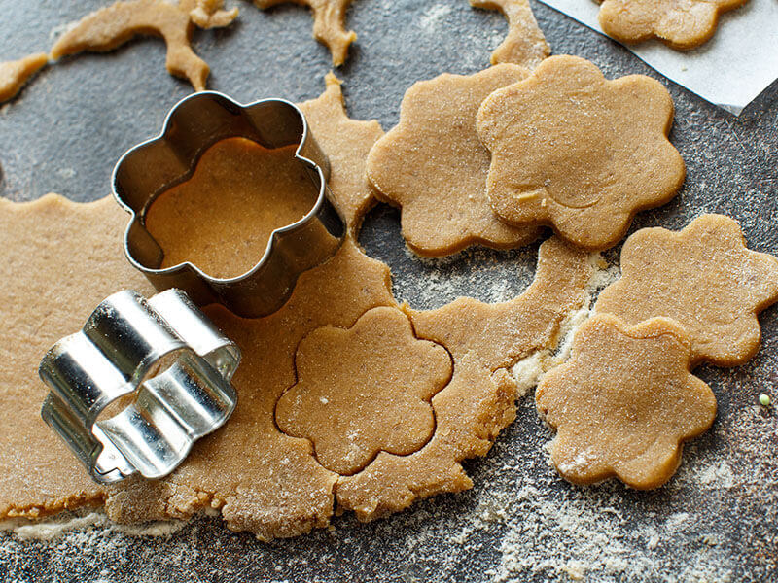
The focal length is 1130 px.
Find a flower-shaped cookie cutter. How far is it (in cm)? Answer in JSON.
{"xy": [182, 163], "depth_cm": 38.9}
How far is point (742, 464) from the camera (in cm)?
33.8
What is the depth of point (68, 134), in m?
0.426
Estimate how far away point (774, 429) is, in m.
0.340
